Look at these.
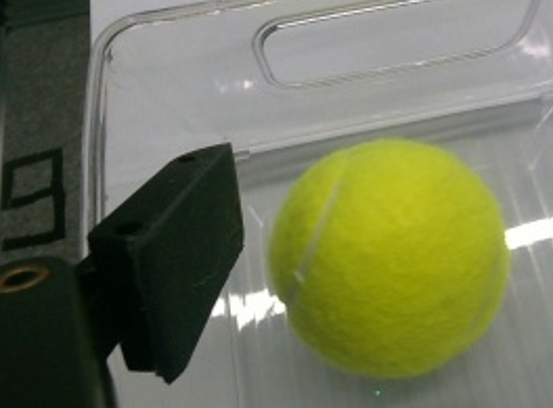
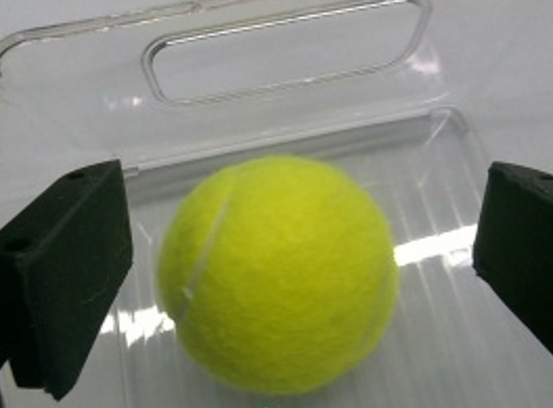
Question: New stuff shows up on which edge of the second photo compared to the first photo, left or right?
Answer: Right

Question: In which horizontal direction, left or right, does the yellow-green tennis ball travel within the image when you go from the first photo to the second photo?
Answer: Left

